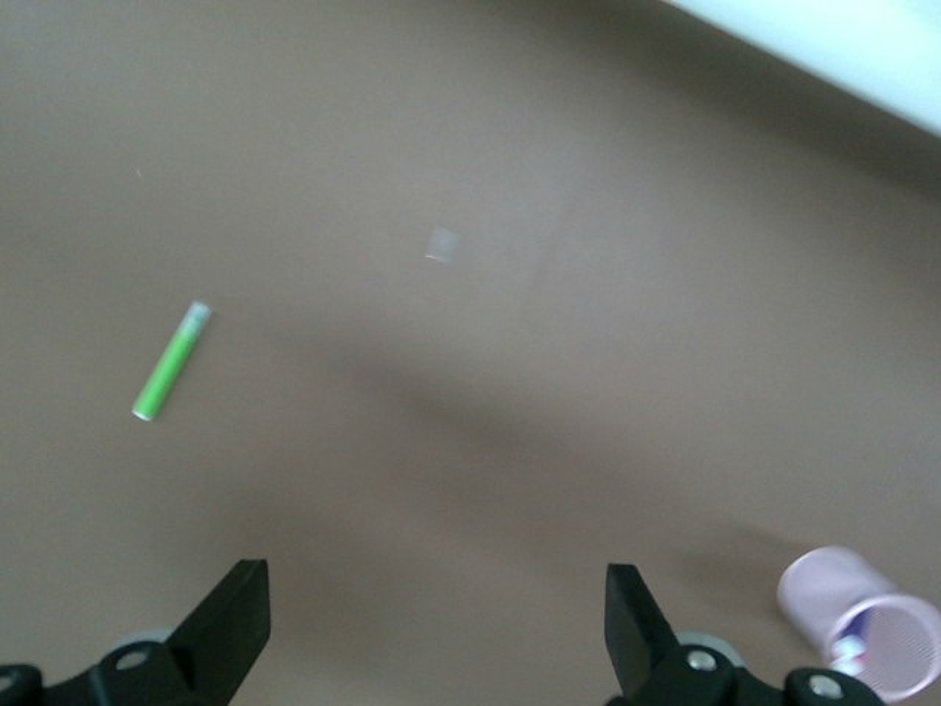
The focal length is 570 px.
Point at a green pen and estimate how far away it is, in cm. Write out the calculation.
Location: (171, 364)
Endpoints: (141, 418), (205, 305)
Size in the image = √((205 − 141)² + (418 − 305)²) = 130 px
Actual size ≈ 13.6 cm
Distance = focal length × actual size ÷ size in the image = 570 × 13.6 ÷ 130 = 59.6 cm
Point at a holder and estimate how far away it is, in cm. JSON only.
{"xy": [860, 622], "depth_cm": 46.7}
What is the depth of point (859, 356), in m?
0.523
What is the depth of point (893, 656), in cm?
45.2
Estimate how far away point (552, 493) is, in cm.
56.3
